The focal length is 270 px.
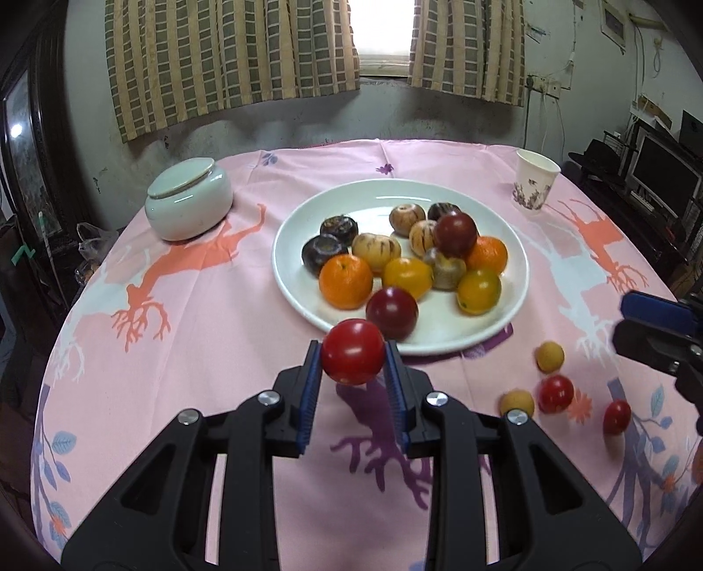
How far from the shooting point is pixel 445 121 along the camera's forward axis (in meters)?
0.875

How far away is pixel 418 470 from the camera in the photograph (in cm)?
13.9

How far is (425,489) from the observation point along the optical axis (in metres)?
0.130

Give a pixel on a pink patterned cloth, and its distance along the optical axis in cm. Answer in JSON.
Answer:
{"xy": [198, 334], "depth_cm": 21.7}

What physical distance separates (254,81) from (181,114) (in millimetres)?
299

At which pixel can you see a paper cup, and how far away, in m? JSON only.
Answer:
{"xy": [534, 187], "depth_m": 0.304}

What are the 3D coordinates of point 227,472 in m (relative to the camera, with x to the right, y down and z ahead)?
(-0.030, 0.047, 0.047)

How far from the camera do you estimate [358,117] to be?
0.857m

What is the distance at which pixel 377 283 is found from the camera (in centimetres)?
25.0

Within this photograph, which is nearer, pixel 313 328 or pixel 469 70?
pixel 313 328

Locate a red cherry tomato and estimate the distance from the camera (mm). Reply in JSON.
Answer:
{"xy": [353, 358], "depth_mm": 107}

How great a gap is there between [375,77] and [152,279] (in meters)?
0.911

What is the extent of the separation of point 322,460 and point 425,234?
0.211 m

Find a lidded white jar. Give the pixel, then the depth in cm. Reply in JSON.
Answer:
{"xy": [189, 200], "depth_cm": 29.1}

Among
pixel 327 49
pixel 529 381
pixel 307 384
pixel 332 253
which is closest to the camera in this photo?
pixel 307 384

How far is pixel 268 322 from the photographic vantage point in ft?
0.743

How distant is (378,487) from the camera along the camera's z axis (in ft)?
0.439

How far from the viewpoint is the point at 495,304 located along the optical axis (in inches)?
7.86

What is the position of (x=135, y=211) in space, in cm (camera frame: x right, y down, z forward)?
(-100.4, -31.1, 92.8)

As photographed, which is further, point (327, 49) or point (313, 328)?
point (327, 49)

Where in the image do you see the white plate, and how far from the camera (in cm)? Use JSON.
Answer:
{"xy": [299, 211], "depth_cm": 29.5}

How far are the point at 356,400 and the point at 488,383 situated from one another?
102mm
